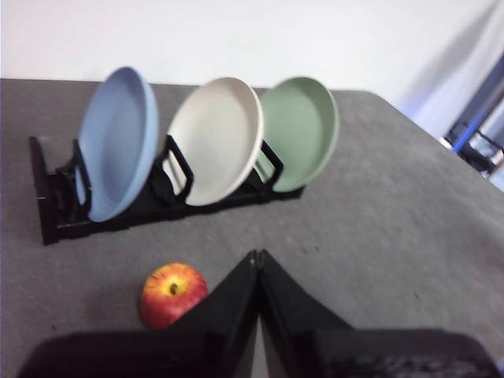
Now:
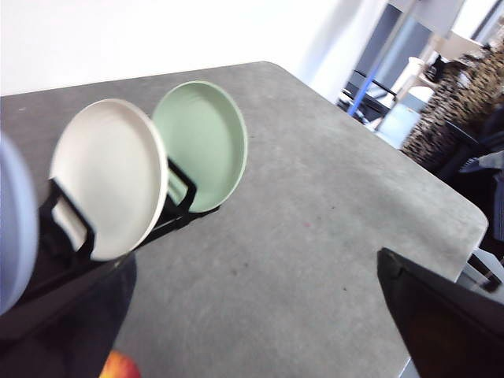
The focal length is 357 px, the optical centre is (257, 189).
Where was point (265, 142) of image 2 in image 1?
[354, 155]
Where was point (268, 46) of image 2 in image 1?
[371, 77]
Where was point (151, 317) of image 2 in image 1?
[224, 264]
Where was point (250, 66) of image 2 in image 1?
[350, 93]
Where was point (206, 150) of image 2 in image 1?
[298, 137]
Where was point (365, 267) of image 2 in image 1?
[443, 283]
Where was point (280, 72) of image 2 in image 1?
[380, 102]
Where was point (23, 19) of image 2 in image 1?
[170, 21]
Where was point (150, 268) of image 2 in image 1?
[230, 228]
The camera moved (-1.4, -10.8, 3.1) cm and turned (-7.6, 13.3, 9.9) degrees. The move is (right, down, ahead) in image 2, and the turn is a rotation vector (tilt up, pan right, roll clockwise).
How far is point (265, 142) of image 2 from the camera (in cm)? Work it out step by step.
Match in image 1: (354, 155)
Lens distortion: small
With the camera's turn undone = (354, 155) rotated by (7.6, -13.3, -9.9) degrees = (259, 99)
Disparity in y = 99 - 142 = -43 px
Pixels from centre = 99 - 189 = -90 px
Depth = (focal length * move down - pixels from centre * move ahead) / disparity = (357 * (-10.8) - (-90) * 3.1) / (-43) = (-3855.6 - (-279)) / (-43) = -3576.6 / (-43) = 83.2 cm
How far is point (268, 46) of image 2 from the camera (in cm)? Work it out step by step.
Match in image 1: (371, 77)
Lens distortion: small
With the camera's turn undone = (371, 77) rotated by (7.6, -13.3, -9.9) degrees = (264, 17)
Disparity in y = 17 - 46 = -29 px
Pixels from centre = 17 - 189 = -172 px
Depth = (focal length * move down - pixels from centre * move ahead) / disparity = (357 * (-10.8) - (-172) * 3.1) / (-29) = (-3855.6 - (-533.2)) / (-29) = -3322.4 / (-29) = 114.6 cm
